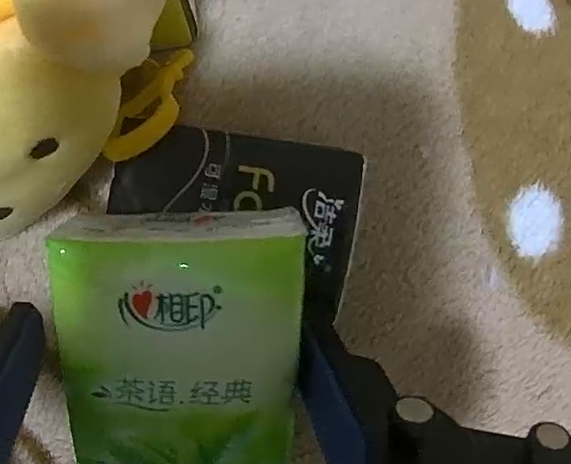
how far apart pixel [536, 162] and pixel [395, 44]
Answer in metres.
Looks like 0.059 metres.
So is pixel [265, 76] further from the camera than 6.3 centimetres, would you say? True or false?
True
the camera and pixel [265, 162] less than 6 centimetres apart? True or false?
False
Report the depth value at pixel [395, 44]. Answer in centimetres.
Somewhere near 14.9 centimetres.
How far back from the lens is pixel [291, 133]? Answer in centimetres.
Roughly 14.6 centimetres.
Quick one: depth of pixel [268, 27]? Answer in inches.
Maybe 5.9 inches.
